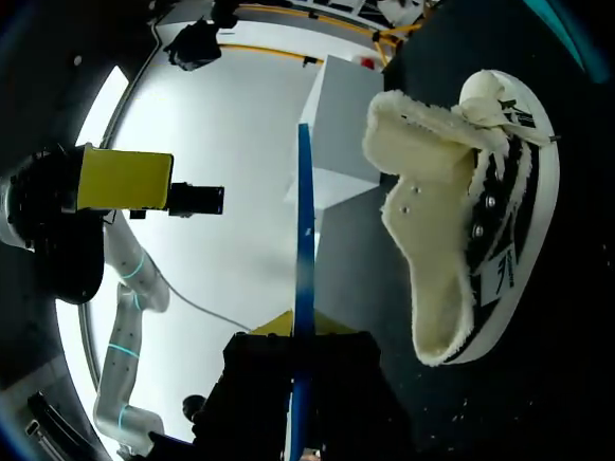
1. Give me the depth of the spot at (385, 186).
37.0 cm
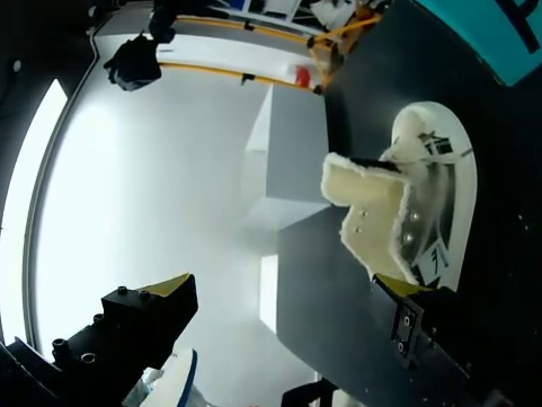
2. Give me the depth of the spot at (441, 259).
17.0 cm
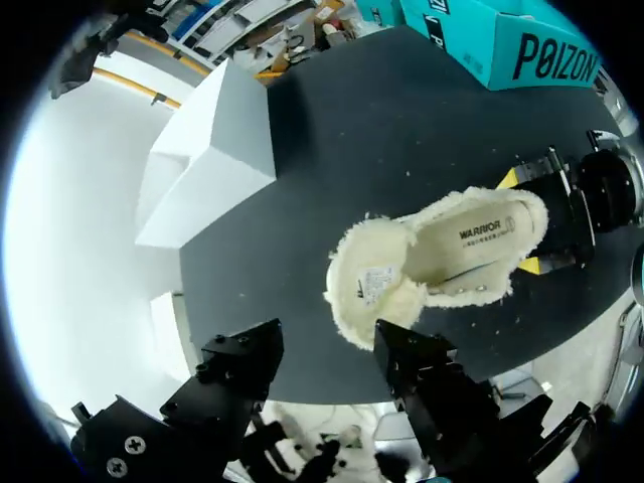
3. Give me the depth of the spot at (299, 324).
29.9 cm
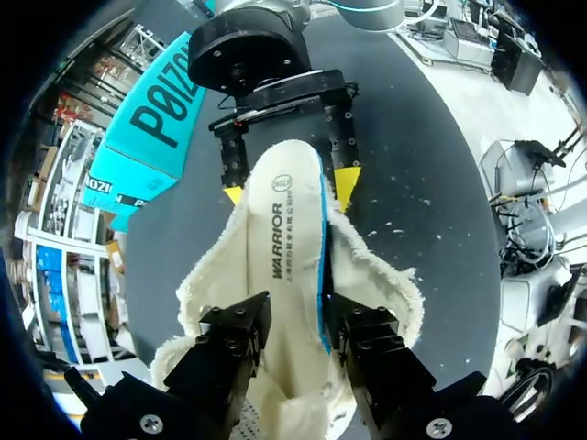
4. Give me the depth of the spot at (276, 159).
14.8 cm
